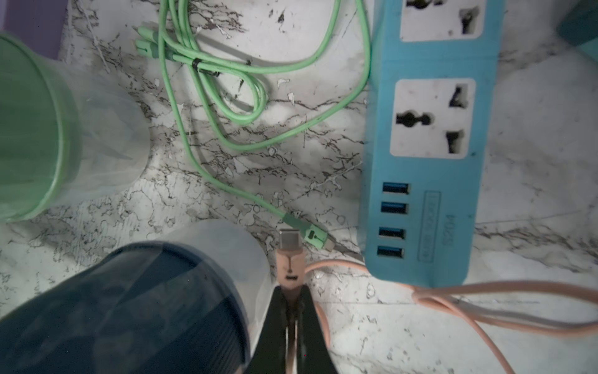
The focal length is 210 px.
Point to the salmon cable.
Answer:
(485,291)

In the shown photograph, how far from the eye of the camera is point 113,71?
16.5 centimetres

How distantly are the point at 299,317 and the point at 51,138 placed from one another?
137mm

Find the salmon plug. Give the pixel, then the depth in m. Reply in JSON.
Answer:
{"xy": [290, 259], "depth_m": 0.076}

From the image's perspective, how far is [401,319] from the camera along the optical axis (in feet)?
0.463

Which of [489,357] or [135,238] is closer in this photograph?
[489,357]

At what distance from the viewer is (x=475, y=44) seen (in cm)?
9.3

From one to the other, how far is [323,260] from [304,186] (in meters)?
0.050

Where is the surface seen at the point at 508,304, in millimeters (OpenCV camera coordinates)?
(133, 70, 128)

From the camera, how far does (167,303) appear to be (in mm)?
73

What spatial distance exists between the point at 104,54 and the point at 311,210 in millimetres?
198

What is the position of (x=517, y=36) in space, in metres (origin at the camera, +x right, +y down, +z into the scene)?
(0.124, -0.074, 0.114)

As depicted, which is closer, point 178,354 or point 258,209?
point 178,354

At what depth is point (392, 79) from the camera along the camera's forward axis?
0.332 ft

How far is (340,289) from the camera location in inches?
5.79

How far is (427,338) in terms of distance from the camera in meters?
0.139

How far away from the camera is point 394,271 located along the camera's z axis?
110mm

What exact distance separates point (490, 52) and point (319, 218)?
0.116m

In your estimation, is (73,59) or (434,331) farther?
(73,59)

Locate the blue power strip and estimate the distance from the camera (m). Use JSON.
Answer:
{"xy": [430, 194], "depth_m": 0.103}
